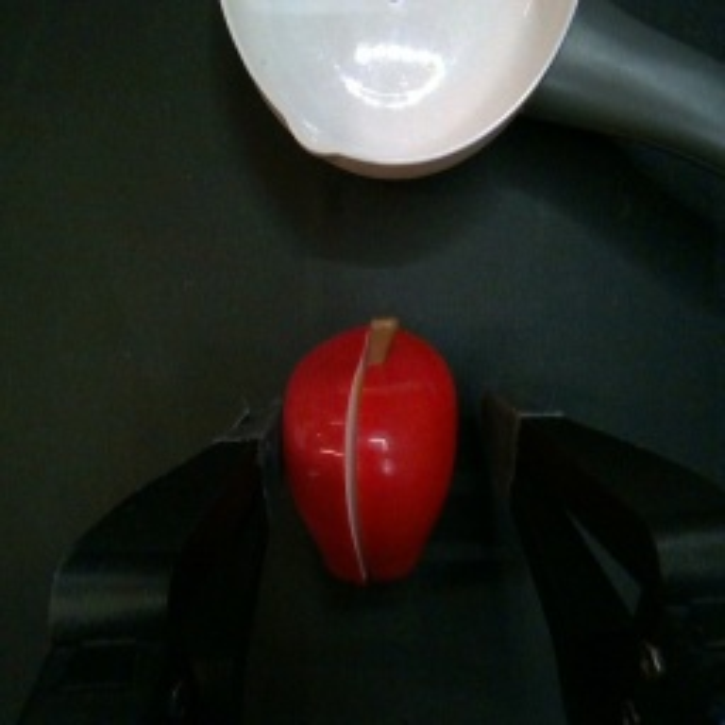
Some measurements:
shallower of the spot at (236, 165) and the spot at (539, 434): The spot at (539, 434)
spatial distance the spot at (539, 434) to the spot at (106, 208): 0.160 meters
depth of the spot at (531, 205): 0.156 meters
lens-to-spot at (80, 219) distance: 0.165 meters
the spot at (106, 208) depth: 0.165 meters
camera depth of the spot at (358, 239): 0.158 meters
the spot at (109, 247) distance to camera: 0.163 meters
